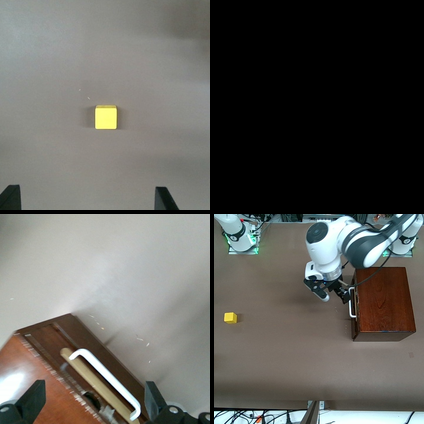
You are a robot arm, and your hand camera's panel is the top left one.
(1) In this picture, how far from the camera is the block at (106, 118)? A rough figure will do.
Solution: 526 millimetres
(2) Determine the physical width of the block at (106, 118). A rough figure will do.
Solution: 49 millimetres
